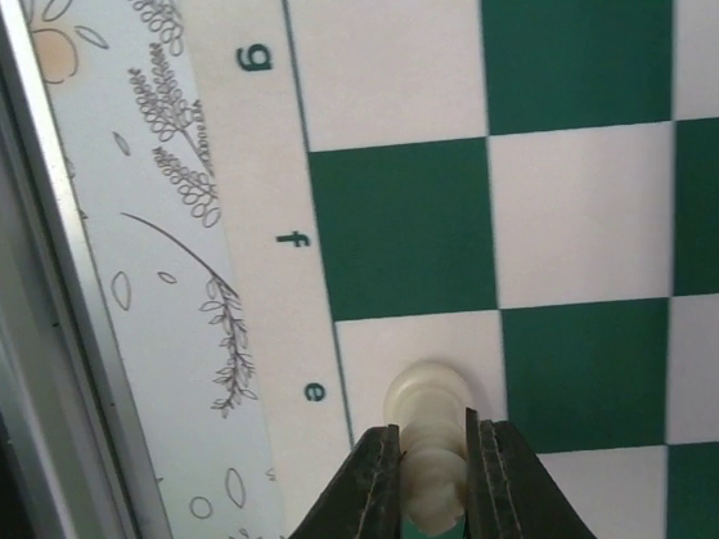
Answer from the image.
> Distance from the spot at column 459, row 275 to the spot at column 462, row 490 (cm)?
5.7 centimetres.
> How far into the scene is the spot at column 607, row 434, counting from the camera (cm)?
12.3 centimetres.
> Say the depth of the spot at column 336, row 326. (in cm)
12.5 centimetres.
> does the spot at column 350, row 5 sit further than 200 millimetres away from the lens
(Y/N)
N.
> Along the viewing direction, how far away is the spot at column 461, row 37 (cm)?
10.4 centimetres.
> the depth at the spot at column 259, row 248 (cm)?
12.2 centimetres.
